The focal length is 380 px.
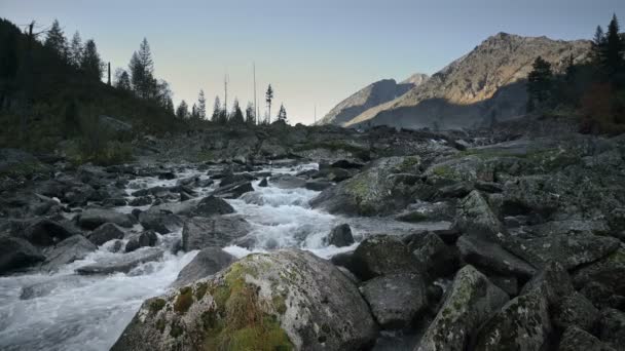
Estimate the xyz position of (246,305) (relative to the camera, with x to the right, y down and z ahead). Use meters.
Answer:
(-0.88, 1.73, 5.01)

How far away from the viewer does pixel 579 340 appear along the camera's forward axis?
14.3 ft

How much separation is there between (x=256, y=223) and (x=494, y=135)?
66502mm

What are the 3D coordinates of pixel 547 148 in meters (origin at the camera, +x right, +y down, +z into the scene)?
(11.73, -1.36, 18.80)

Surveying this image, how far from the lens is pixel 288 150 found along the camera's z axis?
164ft

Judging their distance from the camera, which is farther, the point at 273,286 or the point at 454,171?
the point at 454,171

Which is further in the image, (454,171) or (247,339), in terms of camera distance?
(454,171)

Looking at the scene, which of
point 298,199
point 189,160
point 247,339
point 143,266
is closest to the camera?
point 247,339

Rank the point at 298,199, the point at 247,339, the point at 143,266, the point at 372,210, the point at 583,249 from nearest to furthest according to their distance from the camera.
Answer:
the point at 247,339, the point at 583,249, the point at 143,266, the point at 372,210, the point at 298,199

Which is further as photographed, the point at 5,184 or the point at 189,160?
the point at 189,160

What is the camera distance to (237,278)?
529cm

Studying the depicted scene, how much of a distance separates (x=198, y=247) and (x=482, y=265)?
7.54 metres

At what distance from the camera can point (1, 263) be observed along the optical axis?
9375 mm

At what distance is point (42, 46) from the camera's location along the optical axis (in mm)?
76812

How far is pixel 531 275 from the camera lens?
6.89 meters

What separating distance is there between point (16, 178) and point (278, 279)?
23776 mm

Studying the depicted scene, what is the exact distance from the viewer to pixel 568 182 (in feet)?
41.4

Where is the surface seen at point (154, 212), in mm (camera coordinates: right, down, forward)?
(-5959, 1417, 14219)

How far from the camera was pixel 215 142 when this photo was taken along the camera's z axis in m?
52.2

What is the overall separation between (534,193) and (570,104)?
74.3 metres

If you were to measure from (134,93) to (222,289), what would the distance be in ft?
271

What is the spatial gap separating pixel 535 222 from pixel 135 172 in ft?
90.0

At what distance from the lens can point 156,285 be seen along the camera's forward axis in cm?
859
